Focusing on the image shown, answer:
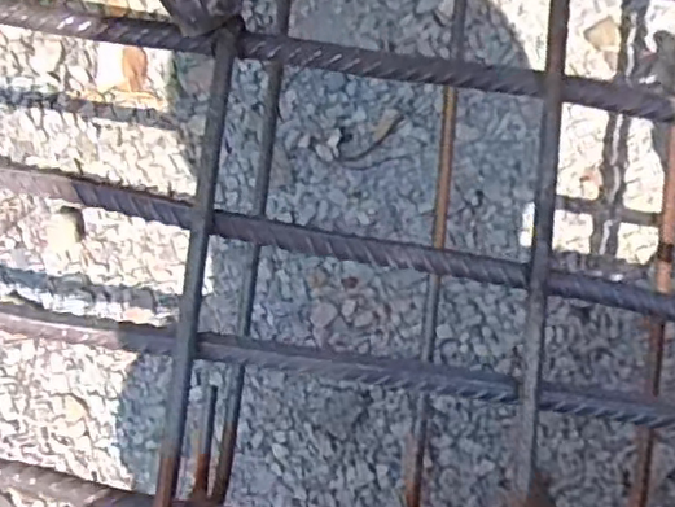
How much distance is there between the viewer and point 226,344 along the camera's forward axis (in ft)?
0.893

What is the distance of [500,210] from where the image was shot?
0.498 m

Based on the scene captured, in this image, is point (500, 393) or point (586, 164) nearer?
point (500, 393)

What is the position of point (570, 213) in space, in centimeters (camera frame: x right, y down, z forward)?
(13.5, -2.4, 50.7)

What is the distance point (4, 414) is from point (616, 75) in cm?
41.3

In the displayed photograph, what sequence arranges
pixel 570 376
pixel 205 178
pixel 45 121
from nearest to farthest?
1. pixel 205 178
2. pixel 45 121
3. pixel 570 376

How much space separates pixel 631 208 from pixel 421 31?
0.162m

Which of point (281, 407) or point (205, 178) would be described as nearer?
point (205, 178)

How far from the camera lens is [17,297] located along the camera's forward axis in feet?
1.476

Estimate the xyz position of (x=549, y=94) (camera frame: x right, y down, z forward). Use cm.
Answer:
(7.4, -5.7, 30.4)

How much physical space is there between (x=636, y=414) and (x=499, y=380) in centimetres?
4.9

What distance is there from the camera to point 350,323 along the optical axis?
48.2 centimetres

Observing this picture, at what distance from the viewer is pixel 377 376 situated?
0.282 metres

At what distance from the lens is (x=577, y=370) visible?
505mm

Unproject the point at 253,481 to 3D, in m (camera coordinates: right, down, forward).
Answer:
(-0.050, 0.135, 0.472)

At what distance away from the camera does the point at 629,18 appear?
511mm

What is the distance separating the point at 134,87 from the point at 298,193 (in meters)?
0.115

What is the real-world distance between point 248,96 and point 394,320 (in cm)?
15.8

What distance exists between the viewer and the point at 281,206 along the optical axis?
474 mm

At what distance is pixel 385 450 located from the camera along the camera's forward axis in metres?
0.483

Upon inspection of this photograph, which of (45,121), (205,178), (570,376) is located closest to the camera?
(205,178)

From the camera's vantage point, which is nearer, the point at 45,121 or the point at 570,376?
the point at 45,121

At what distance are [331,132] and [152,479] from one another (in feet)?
0.760
